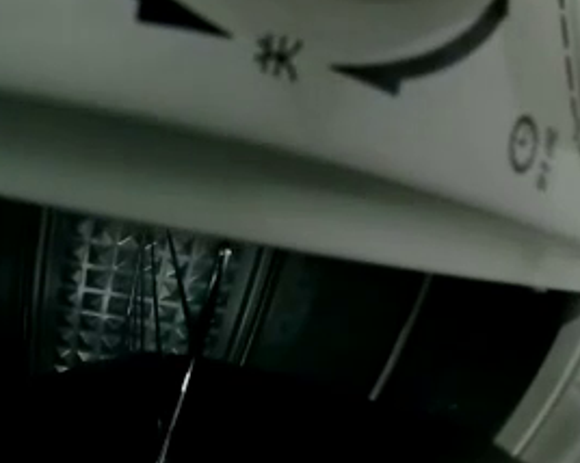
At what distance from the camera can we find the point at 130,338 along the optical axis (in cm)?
29.4

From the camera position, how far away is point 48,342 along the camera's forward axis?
0.26 m

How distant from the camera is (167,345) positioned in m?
0.31

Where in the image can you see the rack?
[172, 435]

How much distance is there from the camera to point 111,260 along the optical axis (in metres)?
0.27

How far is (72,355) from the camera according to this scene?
273 mm
